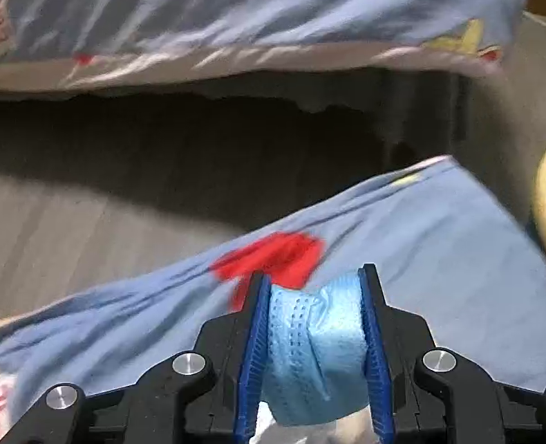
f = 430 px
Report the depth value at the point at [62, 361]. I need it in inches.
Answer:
Around 11.3 inches.
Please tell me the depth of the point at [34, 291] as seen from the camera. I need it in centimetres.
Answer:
Its depth is about 59.8 centimetres.
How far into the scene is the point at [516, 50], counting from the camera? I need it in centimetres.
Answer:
Depth: 98.8 centimetres.
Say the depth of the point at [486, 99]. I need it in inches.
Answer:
Roughly 33.2 inches.
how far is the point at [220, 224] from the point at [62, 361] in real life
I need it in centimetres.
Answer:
Somewhere around 40.2 centimetres.
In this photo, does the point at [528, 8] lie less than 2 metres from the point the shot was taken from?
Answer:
Yes
